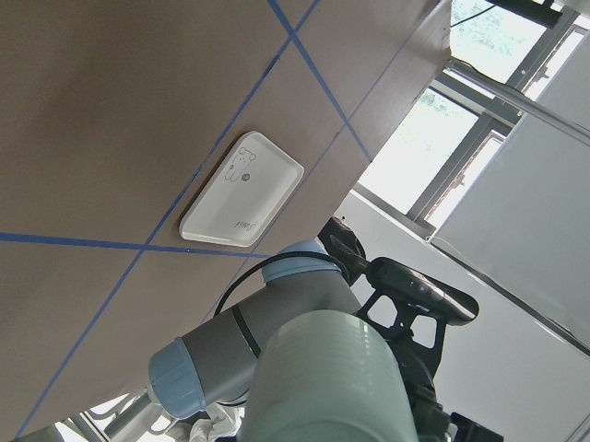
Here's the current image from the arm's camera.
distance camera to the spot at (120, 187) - 55.7 cm
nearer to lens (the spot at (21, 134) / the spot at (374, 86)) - the spot at (21, 134)
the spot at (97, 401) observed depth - 90.7 cm
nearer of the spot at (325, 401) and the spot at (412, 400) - the spot at (325, 401)
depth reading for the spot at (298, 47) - 67.1 cm
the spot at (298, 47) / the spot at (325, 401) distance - 60.8 cm
